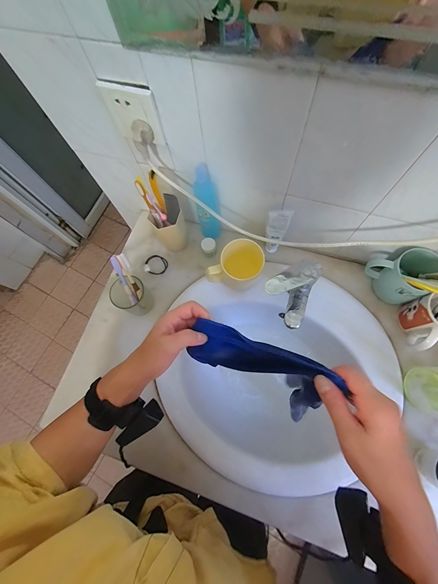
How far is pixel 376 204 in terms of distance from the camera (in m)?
0.421

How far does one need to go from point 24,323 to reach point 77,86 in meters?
1.453

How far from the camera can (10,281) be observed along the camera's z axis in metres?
1.481

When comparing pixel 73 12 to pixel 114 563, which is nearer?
pixel 114 563

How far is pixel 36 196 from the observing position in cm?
122.7

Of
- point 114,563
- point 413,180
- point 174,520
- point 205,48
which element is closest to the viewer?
point 114,563

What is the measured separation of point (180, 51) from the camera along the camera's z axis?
0.970 ft

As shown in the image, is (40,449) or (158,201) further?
(158,201)

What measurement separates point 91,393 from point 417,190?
0.543 metres

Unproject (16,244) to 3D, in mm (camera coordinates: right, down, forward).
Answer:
(-1071, -252, 1329)

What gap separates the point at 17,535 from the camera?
0.772 ft

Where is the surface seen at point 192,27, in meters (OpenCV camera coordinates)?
(-0.029, -0.286, 0.271)

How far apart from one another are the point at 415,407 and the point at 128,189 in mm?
791

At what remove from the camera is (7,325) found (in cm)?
143.9

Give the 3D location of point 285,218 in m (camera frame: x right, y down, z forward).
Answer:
(0.129, -0.143, 0.487)

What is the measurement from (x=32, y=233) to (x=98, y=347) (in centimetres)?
107.9

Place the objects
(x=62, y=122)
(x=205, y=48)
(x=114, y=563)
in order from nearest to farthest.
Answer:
(x=114, y=563) → (x=205, y=48) → (x=62, y=122)

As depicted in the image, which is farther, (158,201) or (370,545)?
(158,201)

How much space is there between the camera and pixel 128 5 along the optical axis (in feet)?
0.885

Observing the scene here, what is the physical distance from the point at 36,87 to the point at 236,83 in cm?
35.4

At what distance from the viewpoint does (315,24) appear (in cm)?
23.9

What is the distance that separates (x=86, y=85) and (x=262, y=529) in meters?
0.965

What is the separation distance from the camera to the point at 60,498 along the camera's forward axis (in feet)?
0.935
